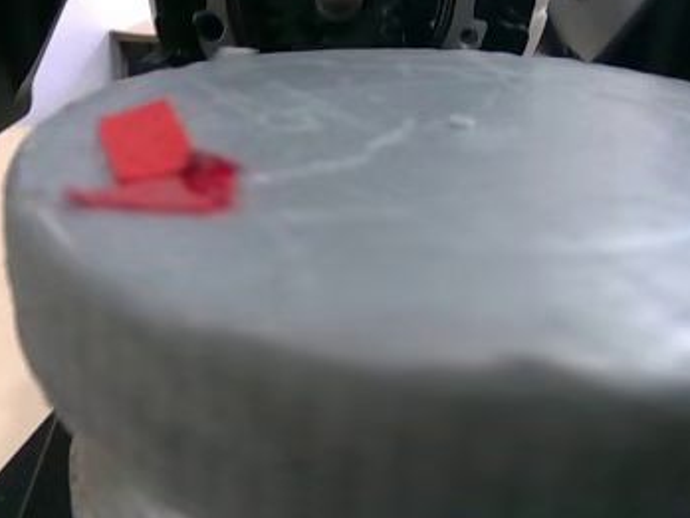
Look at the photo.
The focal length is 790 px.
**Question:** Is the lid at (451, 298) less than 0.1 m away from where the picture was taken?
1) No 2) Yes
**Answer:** 2)

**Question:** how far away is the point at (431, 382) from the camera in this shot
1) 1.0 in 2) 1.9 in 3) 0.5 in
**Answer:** 2)

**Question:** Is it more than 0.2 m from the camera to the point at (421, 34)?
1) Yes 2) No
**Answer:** 2)

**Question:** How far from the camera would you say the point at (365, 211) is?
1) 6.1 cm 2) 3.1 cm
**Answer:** 1)

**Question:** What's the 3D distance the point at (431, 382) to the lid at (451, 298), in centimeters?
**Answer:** 0.6 cm

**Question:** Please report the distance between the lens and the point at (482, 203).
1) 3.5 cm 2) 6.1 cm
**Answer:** 2)

